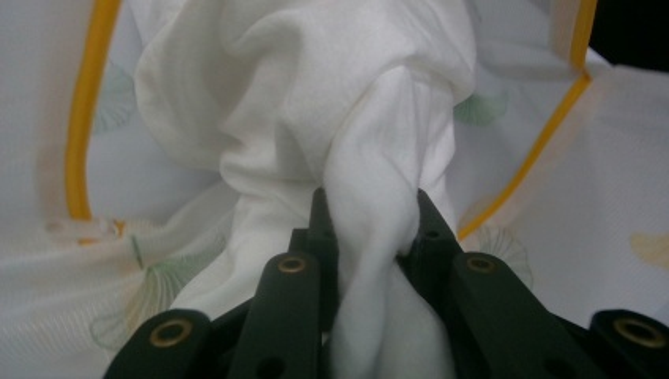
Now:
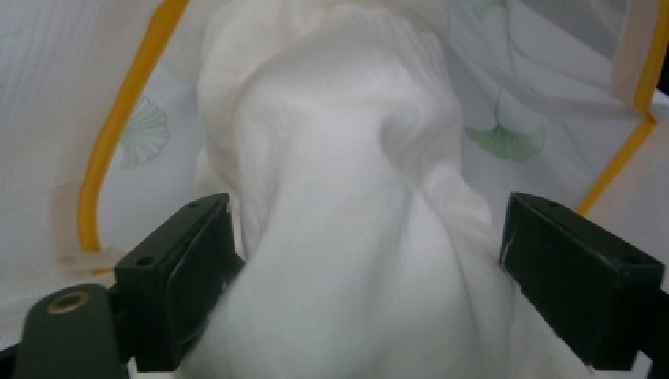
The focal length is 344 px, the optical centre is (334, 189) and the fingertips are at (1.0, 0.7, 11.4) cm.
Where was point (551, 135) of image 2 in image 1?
[511, 97]
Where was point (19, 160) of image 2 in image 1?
out of view
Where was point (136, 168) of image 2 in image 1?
[105, 133]
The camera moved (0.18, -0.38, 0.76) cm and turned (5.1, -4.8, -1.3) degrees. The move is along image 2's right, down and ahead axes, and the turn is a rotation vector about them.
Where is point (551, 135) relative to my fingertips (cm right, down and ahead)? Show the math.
Same point in image 1: (511, 97)
Lens distortion: small
Corrected for the turn = (511, 97) rotated by (-5.1, 4.8, 1.3) degrees = (547, 130)
Parallax in y = 130 - 135 = -5 px, too small to triangulate
Depth ≈ 24.6 cm
Right of the camera ≈ 15.7 cm
Down from the camera ≈ -4.0 cm
From the fingertips = (right, down, depth) - fingertips = (15.7, -4.0, 24.6) - (1.0, 0.7, 11.4) = (14.7, -4.7, 13.2) cm
Between the fingers? no
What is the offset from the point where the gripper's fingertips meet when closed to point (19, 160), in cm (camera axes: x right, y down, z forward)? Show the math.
Same point in image 1: out of view, so can't triangulate
Depth ≈ 17.6 cm
Right of the camera ≈ -16.3 cm
Down from the camera ≈ -1.5 cm
From the fingertips = (right, down, depth) - fingertips = (-16.3, -1.5, 17.6) - (1.0, 0.7, 11.4) = (-17.3, -2.2, 6.2) cm
Between the fingers? no
